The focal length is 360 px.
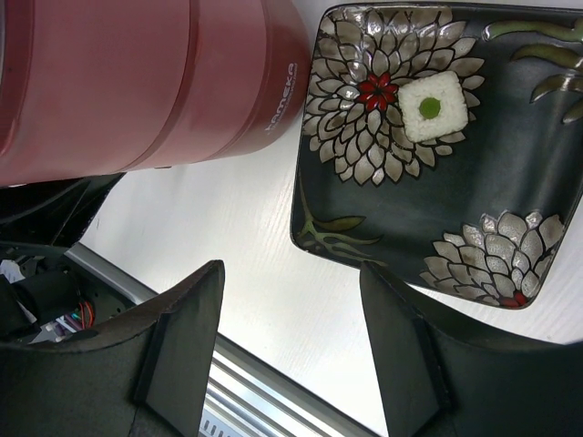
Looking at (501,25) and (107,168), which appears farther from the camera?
(501,25)

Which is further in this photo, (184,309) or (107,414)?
(184,309)

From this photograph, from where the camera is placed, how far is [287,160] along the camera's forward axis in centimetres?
31.7

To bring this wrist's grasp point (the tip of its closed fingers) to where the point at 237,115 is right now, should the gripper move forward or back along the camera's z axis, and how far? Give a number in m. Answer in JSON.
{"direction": "forward", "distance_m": 0.062}

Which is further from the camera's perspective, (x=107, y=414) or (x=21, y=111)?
(x=21, y=111)

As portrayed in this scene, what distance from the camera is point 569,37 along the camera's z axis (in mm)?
204

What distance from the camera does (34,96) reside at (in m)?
0.111

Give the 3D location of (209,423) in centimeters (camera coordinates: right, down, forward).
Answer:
(-10.5, 24.8, 43.5)

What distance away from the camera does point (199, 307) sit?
0.374 ft

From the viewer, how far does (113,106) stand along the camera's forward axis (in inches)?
5.39

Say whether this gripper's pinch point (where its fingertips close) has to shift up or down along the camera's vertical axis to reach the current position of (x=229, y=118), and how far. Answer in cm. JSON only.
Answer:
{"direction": "up", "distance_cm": 7.9}

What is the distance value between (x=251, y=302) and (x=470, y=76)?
0.277 m

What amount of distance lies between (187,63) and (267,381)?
33.4 centimetres

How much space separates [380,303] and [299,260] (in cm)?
22.2

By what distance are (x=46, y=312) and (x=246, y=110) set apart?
381 mm

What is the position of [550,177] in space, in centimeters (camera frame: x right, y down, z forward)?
(16.5, -2.9, 22.8)

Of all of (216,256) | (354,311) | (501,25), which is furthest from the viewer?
(216,256)

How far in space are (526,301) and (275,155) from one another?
0.225 metres

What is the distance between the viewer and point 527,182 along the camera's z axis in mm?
236

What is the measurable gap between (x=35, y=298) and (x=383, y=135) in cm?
42.8

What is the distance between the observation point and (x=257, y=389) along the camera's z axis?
393mm

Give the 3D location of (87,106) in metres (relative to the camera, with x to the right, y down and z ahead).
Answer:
(-0.075, -0.042, 0.128)

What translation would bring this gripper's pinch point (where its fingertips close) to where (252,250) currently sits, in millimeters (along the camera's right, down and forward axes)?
(-40, 9, 205)

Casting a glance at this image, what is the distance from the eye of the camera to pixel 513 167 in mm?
239

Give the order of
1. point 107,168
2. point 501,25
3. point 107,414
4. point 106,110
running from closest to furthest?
point 107,414 < point 106,110 < point 107,168 < point 501,25

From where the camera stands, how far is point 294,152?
313 millimetres

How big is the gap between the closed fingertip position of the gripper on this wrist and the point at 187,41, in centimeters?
10.8
